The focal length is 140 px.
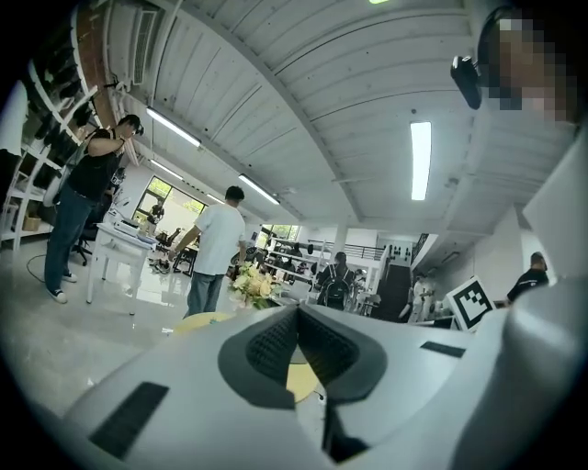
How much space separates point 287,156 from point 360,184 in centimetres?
145.6

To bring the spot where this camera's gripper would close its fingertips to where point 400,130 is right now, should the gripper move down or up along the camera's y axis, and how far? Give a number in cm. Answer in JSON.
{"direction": "up", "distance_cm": 131.5}

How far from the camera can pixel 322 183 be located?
271.7 cm

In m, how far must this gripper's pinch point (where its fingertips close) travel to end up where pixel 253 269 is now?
0.466

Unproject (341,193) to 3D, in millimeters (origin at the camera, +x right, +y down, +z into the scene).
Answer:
(924, -817, 2507)

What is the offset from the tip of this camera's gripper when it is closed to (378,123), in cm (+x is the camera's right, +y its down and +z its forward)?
(100.0, -138.9, 111.0)

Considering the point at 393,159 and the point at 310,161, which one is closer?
the point at 393,159

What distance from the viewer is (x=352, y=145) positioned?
1.666m

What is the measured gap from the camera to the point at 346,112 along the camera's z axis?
4.099ft

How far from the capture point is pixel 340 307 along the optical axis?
1759mm

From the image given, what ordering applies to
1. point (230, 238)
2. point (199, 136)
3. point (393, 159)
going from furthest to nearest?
point (199, 136), point (393, 159), point (230, 238)

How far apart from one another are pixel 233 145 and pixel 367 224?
3508 mm

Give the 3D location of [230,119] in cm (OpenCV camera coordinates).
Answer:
(-101.6, -188.9, 174.6)

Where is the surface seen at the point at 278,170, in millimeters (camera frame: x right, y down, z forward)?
(-296, -1389, 2757)

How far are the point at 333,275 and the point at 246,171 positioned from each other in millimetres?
2883

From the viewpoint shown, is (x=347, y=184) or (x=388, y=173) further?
(x=347, y=184)

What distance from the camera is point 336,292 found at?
1.774 metres

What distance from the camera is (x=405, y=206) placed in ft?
7.735

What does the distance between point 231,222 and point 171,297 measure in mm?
1878

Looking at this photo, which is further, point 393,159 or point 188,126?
point 188,126

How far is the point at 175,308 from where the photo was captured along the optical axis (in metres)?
1.539

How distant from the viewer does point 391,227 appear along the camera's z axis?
2.861m

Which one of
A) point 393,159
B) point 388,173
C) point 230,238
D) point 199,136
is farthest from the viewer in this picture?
point 199,136

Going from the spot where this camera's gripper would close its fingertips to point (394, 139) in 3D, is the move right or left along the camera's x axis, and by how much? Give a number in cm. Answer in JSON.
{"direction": "right", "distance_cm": 128.3}

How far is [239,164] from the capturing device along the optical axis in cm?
283.7

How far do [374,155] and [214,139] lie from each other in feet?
9.580

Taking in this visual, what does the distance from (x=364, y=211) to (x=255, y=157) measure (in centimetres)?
275.2
